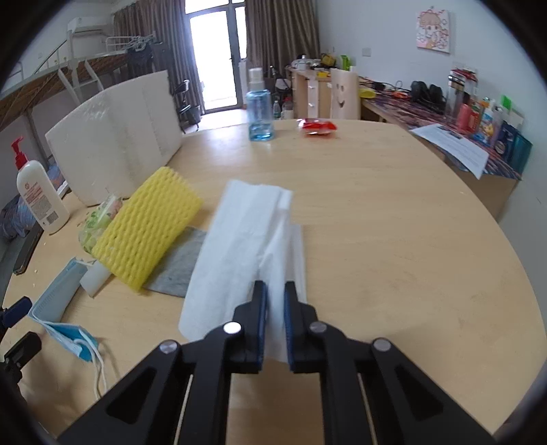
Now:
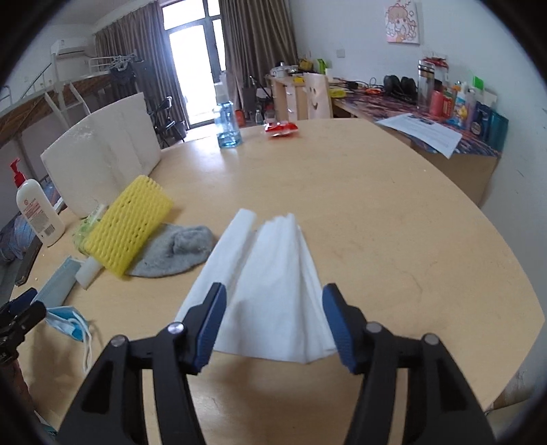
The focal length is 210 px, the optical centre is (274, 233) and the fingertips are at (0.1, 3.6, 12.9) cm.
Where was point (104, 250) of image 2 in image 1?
[118, 260]
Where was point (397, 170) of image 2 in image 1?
[438, 190]
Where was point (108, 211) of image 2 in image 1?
[123, 209]
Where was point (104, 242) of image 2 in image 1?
[119, 250]
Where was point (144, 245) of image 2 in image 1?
[166, 254]
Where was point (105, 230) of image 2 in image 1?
[119, 234]
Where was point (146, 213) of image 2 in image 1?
[171, 214]
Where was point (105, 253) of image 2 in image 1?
[119, 264]
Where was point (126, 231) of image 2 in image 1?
[146, 237]
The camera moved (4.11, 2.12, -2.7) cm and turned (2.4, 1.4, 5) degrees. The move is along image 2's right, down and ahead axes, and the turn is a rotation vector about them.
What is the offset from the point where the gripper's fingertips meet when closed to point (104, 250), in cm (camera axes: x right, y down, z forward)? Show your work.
In image 1: (118, 260)
Lens distortion: too large to triangulate
Depth by eye ≈ 15.6 cm
Right of the camera ≈ -16.7 cm
Down from the camera ≈ 1.7 cm
From the fingertips = (right, down, depth) − fingertips = (-16.7, 1.7, 15.6) − (0.1, 3.6, 12.9) = (-16.8, -1.9, 2.7) cm
Between the fingers? no
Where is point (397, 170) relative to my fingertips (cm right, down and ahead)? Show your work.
In image 1: (438, 190)
Lens distortion: too large to triangulate
Depth by eye ≈ 26.5 cm
Right of the camera ≈ 18.4 cm
Down from the camera ≈ -9.3 cm
From the fingertips = (right, down, depth) − fingertips = (18.4, -9.3, 26.5) − (0.1, 3.6, 12.9) = (18.3, -12.9, 13.6) cm
Between the fingers? no
